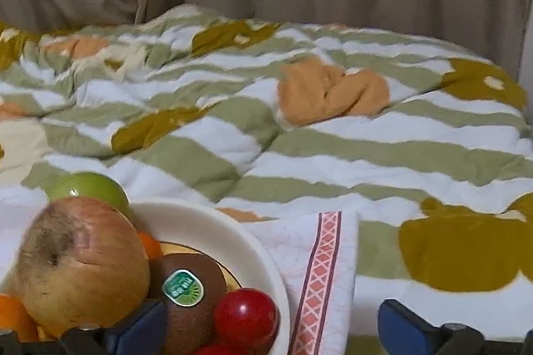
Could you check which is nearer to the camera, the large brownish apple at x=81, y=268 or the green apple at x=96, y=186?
the large brownish apple
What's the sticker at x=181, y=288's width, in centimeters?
~2.1 cm
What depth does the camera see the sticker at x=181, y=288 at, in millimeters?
~205 mm
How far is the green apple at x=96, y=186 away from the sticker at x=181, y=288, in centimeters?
~8.9 cm
